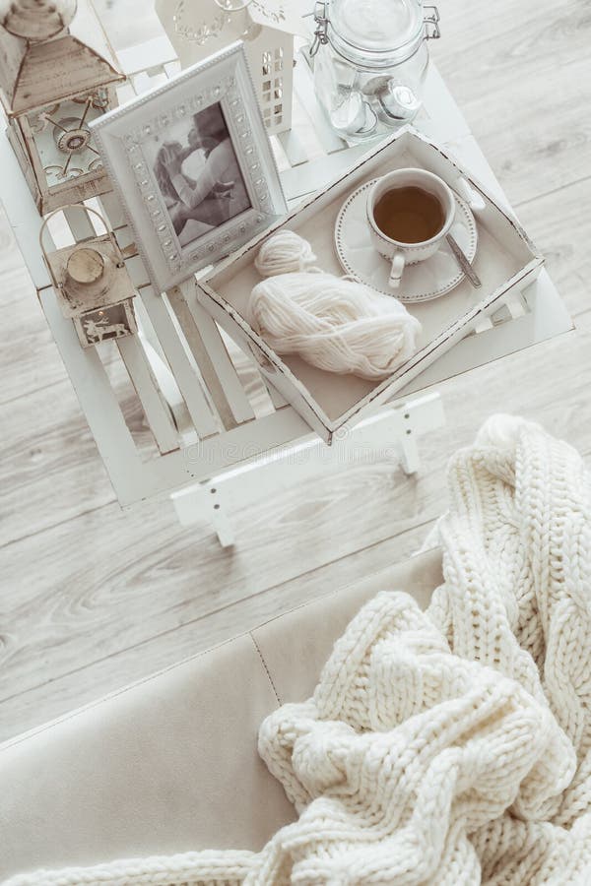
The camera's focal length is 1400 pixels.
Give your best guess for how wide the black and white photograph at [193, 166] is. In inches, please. My estimate is 7.1 in.
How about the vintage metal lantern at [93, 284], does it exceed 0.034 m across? yep
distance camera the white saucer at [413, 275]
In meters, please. 1.491 m or so.
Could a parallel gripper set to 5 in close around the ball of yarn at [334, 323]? yep
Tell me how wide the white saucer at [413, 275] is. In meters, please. Just about 0.147 m.
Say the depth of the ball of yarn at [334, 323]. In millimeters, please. Depth: 1422 mm.
